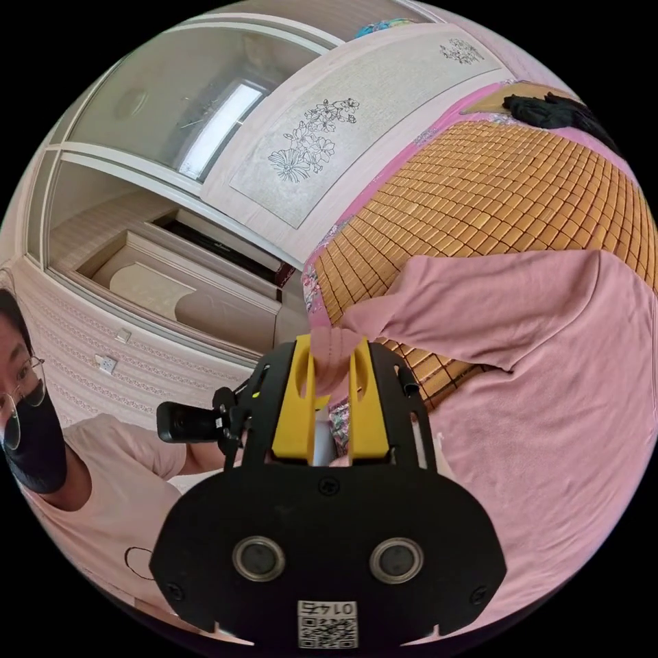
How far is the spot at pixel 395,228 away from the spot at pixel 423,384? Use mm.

About 387 mm, straight-line.

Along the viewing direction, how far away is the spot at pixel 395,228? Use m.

The spot at pixel 395,228 sits about 0.432 m away.

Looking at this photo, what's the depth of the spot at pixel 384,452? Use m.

It's about 0.058 m away.

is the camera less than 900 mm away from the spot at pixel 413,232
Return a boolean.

true

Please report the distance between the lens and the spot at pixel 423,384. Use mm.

About 260 mm from the camera.

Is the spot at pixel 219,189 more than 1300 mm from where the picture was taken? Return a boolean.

false

